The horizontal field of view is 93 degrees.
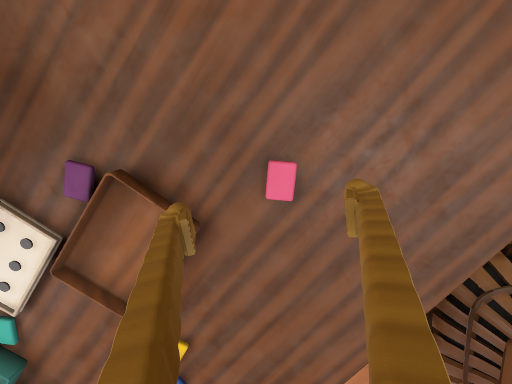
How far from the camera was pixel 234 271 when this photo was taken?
0.433 m

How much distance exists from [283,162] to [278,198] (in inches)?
2.22

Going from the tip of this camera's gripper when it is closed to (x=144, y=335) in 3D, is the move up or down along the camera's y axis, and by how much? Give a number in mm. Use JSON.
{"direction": "down", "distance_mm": 32}

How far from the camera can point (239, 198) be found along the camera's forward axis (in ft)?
1.300

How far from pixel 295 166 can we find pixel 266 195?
6.3 cm

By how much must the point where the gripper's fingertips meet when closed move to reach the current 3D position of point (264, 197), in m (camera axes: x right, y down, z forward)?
(0.003, -0.009, 0.161)

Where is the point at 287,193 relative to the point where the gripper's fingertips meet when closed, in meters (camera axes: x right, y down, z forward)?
(0.038, -0.016, 0.145)

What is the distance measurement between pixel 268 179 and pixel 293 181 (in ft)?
0.125

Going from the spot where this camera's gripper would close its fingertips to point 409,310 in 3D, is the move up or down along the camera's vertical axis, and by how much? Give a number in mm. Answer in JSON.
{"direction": "down", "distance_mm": 20}

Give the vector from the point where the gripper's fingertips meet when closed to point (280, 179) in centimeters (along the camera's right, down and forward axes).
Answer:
(2.7, -3.7, 14.0)

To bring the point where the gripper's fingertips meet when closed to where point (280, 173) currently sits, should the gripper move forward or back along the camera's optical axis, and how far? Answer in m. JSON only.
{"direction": "forward", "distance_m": 0.138}

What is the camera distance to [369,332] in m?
0.081

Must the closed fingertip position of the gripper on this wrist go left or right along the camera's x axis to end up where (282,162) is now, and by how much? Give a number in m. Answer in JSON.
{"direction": "right", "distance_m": 0.029}

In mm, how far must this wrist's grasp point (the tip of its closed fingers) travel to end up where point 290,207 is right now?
170

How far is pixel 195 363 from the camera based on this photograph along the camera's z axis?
493mm

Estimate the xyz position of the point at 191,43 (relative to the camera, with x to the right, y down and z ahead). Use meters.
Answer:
(-0.089, -0.206, 0.340)

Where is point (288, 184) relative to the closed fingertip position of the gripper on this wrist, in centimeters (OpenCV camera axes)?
(3.9, -3.0, 14.2)

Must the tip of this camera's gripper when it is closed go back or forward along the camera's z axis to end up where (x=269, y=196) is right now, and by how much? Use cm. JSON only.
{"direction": "forward", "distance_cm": 14.8}

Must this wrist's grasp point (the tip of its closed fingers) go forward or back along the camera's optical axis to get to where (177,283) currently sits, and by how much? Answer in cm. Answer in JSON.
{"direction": "back", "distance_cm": 9.8}

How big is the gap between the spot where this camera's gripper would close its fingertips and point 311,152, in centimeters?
17.6
